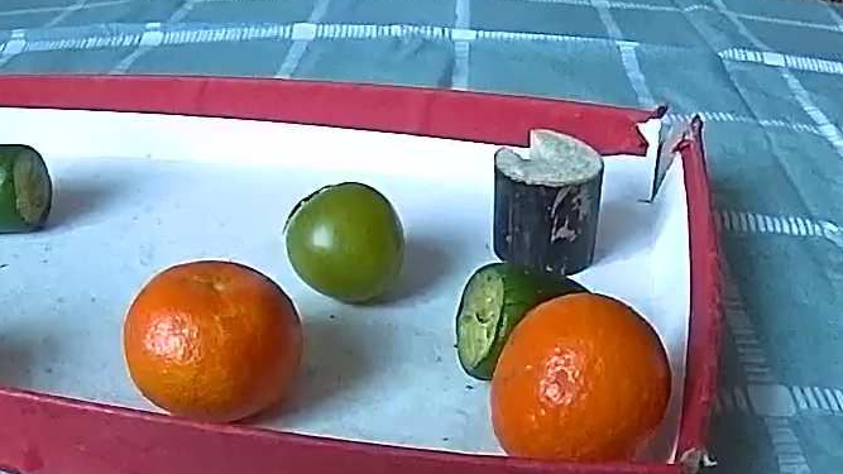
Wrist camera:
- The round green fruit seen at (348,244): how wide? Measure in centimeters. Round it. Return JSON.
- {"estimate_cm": 3}
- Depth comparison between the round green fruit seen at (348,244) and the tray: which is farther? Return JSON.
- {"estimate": "tray"}
